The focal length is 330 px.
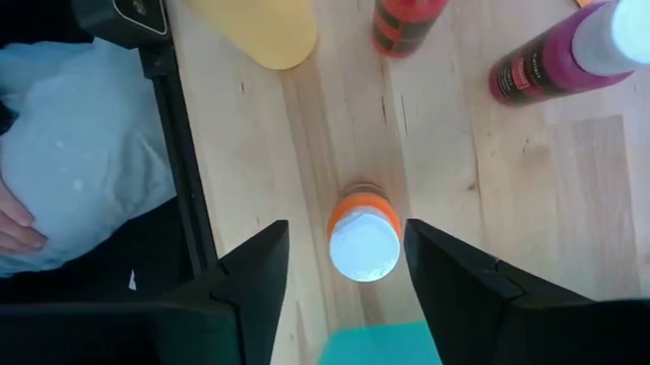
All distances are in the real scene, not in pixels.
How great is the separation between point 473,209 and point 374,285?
8.4 centimetres

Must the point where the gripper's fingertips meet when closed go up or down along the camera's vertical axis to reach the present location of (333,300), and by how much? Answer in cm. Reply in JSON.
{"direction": "down", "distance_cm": 6.6}

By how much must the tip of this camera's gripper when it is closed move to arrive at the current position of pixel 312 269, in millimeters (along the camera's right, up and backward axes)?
(-18, -44, -123)

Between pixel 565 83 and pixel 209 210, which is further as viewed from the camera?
pixel 209 210

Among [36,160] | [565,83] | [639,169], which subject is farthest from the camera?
[36,160]

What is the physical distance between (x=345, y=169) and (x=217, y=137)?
9.2 cm

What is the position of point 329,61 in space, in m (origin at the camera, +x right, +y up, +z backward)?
(0.004, 0.078, -0.216)

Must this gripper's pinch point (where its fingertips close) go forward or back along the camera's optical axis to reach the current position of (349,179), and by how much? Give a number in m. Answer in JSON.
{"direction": "forward", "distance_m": 0.113}

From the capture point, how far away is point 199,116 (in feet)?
0.756

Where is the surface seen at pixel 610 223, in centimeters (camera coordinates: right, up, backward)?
(18.1, -2.8, -20.6)

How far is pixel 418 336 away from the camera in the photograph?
0.732 feet

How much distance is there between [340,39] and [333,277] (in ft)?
0.526

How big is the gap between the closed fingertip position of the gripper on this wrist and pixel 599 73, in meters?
0.112

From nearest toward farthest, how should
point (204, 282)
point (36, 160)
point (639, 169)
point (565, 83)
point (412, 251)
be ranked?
1. point (204, 282)
2. point (412, 251)
3. point (565, 83)
4. point (639, 169)
5. point (36, 160)

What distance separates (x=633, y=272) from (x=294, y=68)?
25.4cm

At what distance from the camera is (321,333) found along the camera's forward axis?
236mm

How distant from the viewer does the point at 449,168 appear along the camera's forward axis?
21.5 cm

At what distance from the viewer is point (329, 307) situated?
0.233 meters

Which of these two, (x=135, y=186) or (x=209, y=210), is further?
(x=135, y=186)

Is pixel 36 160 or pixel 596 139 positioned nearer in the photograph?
pixel 596 139

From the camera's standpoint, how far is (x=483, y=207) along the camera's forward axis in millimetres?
214

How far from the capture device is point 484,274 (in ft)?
0.224

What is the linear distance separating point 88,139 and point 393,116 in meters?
0.279

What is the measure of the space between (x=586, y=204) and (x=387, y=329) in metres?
0.152

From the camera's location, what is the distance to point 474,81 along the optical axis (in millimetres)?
207

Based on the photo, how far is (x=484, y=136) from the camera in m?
0.210

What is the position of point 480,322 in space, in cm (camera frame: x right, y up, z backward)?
(3.2, -2.9, -6.6)
